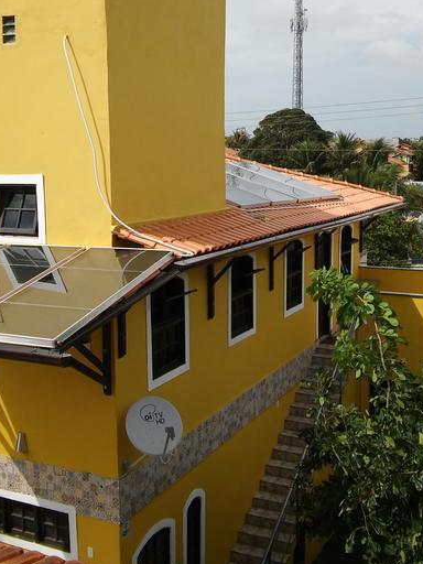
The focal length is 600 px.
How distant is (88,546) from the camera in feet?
27.5

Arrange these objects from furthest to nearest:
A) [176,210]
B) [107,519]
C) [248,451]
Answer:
[248,451]
[176,210]
[107,519]

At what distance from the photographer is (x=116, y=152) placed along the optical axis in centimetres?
834

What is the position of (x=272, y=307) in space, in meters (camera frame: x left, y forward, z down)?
(-1.29, 12.70, 0.54)

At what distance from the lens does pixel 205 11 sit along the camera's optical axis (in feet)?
33.9

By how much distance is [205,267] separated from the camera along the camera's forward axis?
9.89 metres

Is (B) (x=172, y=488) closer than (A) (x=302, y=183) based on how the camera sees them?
Yes

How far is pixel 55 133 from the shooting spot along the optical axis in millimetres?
8552

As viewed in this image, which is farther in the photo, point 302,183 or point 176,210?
point 302,183

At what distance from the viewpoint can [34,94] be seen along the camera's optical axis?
858 centimetres

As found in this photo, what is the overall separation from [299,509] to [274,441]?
368 centimetres

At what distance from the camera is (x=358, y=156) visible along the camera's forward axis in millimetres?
48348

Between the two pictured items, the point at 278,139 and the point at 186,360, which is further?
the point at 278,139

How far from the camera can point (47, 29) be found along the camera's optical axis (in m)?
8.29

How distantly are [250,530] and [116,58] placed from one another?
28.5ft

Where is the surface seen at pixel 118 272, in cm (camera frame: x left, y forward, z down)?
(114, 737, -12)

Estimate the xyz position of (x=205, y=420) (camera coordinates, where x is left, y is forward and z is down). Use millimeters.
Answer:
(100, 10132, 2292)

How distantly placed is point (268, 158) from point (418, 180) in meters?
21.5

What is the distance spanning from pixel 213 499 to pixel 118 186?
5661mm

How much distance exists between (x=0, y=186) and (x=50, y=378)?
123 inches

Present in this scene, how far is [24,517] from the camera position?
912 cm

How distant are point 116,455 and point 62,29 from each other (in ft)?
19.2

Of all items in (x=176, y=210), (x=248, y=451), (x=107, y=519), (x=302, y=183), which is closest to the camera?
(x=107, y=519)
